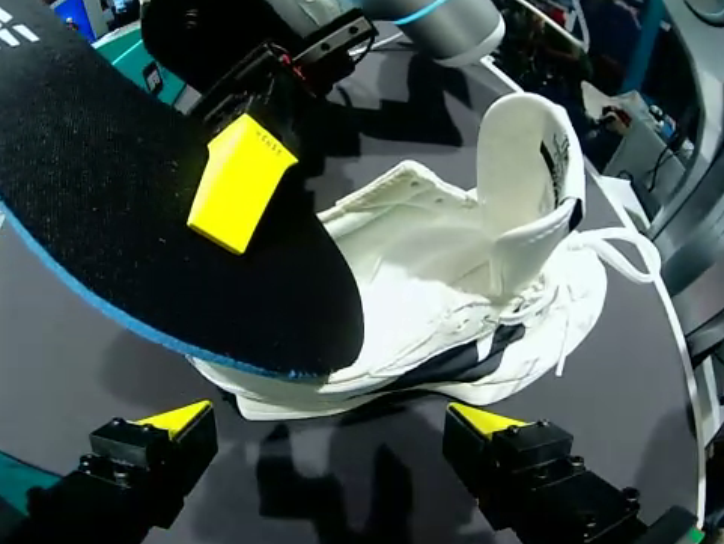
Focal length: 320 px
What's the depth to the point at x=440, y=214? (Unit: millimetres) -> 149 mm
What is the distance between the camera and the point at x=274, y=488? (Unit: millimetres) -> 159 mm
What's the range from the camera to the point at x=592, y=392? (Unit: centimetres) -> 19.8 cm
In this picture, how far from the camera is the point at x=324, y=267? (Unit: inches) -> 5.3 in
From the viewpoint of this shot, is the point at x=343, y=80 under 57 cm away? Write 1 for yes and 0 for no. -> 1
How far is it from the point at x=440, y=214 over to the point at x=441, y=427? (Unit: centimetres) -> 13.4 cm
